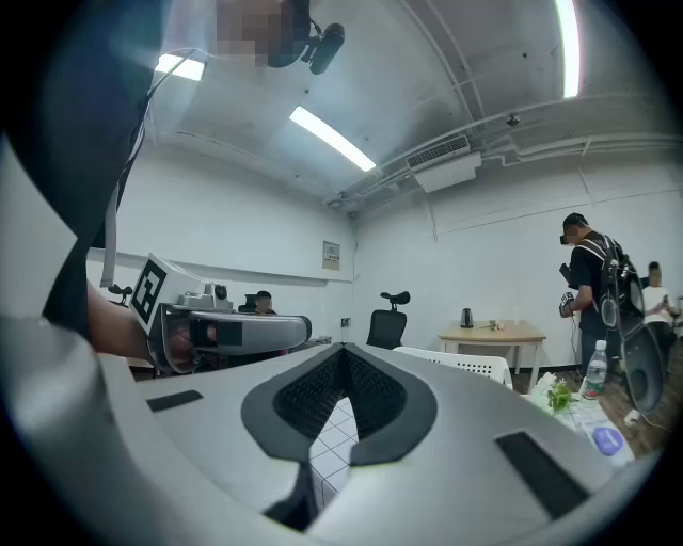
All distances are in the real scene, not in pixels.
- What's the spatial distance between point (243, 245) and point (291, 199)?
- 125.9 centimeters
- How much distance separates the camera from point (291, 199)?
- 283.1 centimeters
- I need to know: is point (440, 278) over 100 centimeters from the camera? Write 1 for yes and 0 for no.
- 1
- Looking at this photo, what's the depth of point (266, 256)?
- 243.1 centimeters
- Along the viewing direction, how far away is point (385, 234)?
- 324.2 centimeters
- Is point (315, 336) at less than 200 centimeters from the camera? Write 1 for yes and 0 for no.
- 0
